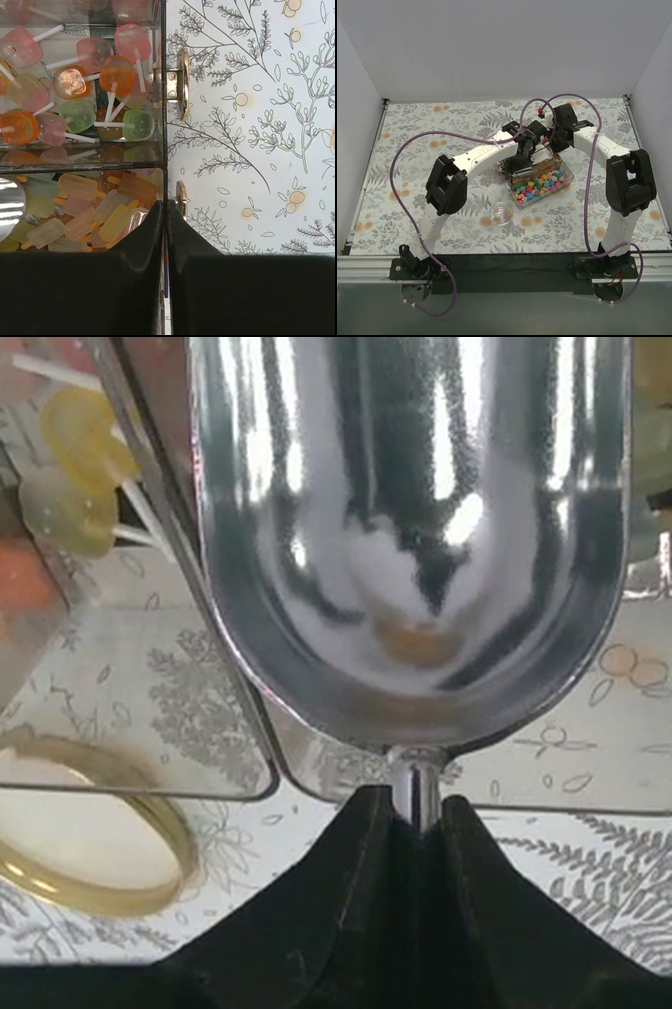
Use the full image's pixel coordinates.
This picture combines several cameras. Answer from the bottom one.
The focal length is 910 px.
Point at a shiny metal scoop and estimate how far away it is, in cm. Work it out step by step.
Location: (405, 410)
Opposite edges: (197, 445), (626, 445)
Span in the image = 626 - 197 = 429 px
Physical span ≈ 5.2 cm
Distance = focal length · physical span / span in the image = 910 · 5.2 / 429 = 11.0 cm
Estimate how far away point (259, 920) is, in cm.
8.9
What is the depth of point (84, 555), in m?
0.216
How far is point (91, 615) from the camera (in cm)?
23.8
